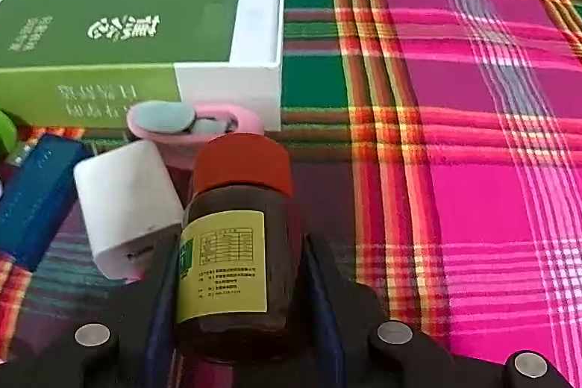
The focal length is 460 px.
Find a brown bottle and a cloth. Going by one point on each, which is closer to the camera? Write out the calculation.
Brown bottle: pixel (242, 295), depth ≈ 8.9 cm
Cloth: pixel (499, 160), depth ≈ 16.3 cm
Compare the depths: 8.9 < 16.3
Closer: brown bottle
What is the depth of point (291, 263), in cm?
9.8
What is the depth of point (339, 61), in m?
0.209
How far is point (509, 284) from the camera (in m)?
0.129
